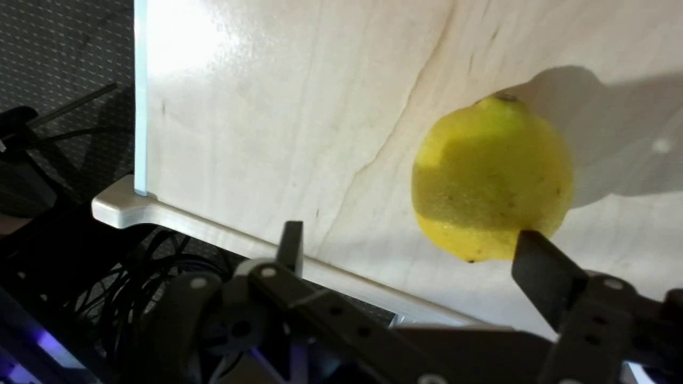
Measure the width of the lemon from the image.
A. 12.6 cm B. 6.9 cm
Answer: B.
